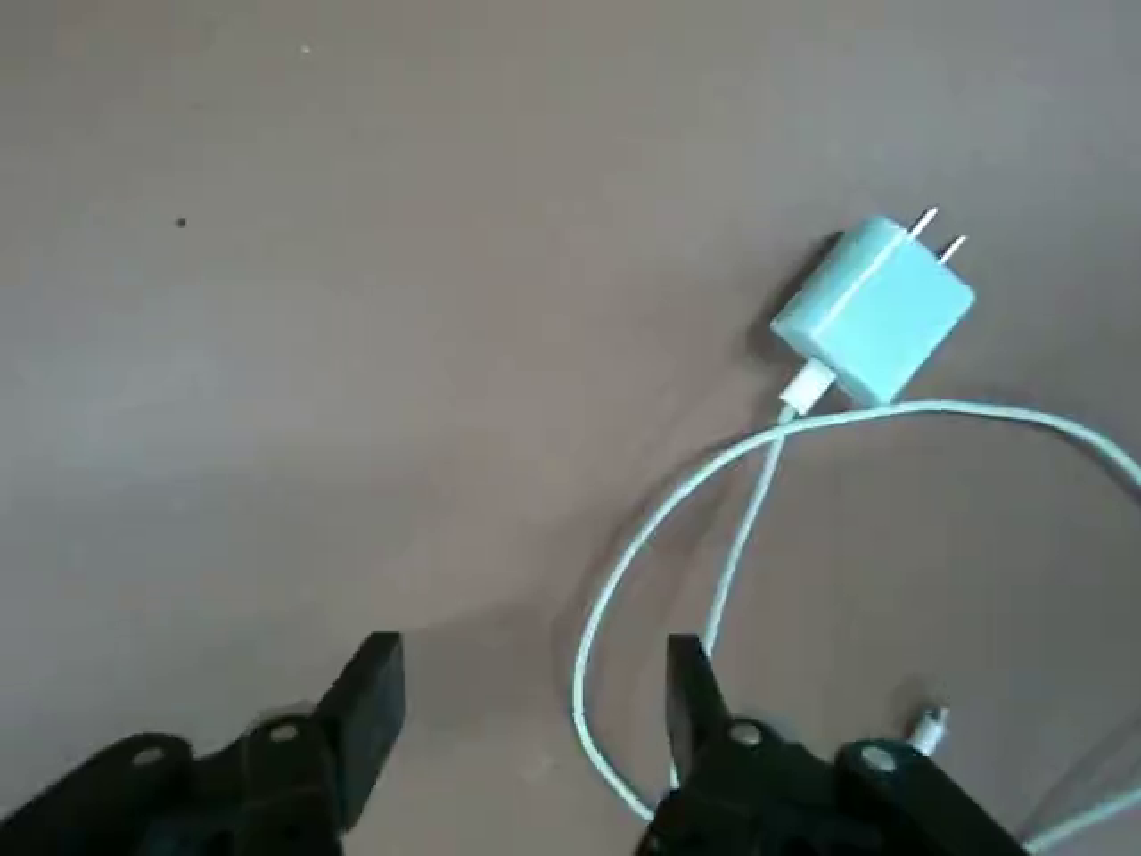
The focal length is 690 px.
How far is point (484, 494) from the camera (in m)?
0.236
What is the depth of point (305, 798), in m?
0.082
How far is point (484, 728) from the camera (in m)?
0.248
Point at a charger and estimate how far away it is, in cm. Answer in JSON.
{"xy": [881, 302], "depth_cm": 20.4}
